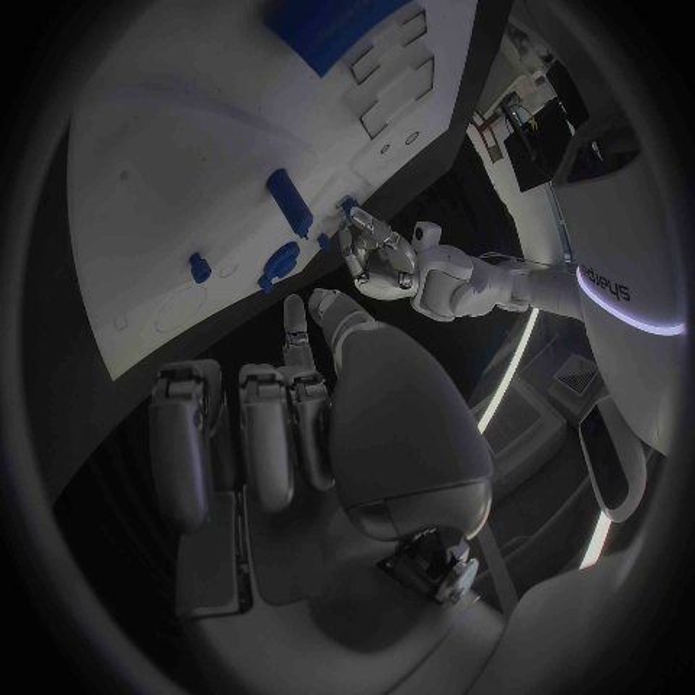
pixel 277,174 depth estimate: 11 centimetres
camera range to pixel 217,316: 28 centimetres
pixel 303,187 depth value: 17 centimetres
pixel 356,186 vs pixel 209,194 nearer: pixel 209,194
lens-to-pixel 242,162 distance: 8 centimetres
depth to pixel 200,229: 10 centimetres
